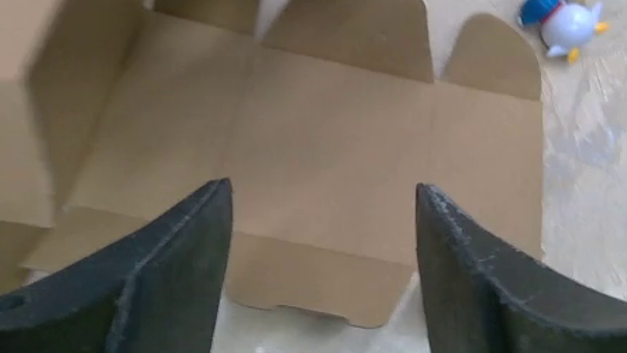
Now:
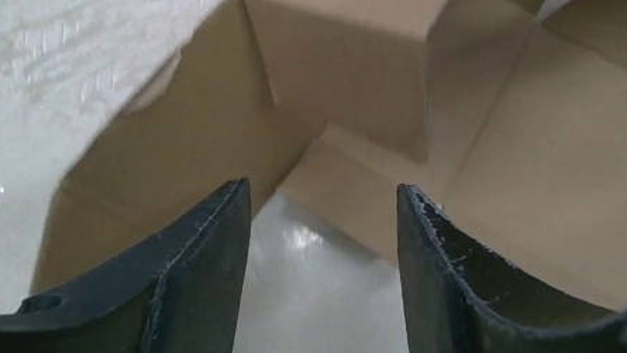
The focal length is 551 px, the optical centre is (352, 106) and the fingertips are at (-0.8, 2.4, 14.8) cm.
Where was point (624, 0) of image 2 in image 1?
[315, 7]
